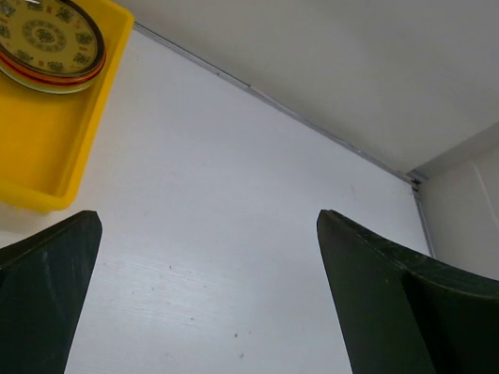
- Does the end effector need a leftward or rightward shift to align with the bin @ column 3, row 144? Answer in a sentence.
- The answer is left.
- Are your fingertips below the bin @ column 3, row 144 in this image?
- Yes.
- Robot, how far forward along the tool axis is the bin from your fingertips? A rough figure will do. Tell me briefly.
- Approx. 23 centimeters.
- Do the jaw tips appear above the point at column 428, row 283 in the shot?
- Yes.
